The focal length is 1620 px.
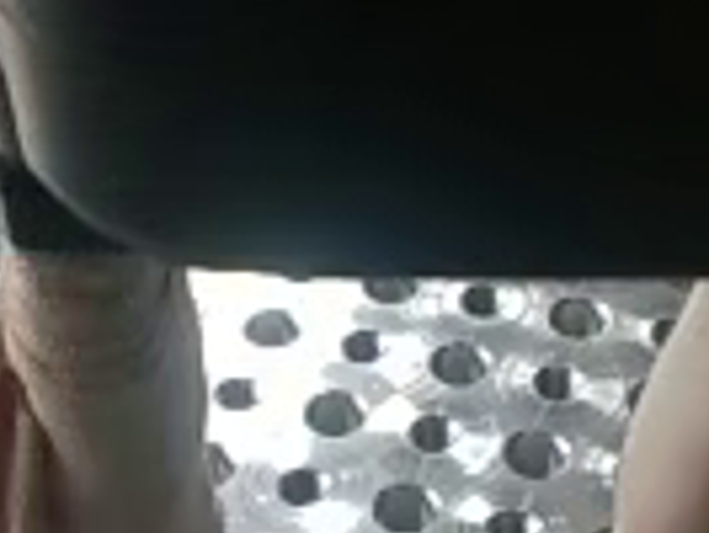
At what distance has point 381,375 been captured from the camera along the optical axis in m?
0.228

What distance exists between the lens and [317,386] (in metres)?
0.227

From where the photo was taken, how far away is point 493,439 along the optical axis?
218 millimetres

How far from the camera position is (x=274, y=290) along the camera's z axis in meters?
0.243
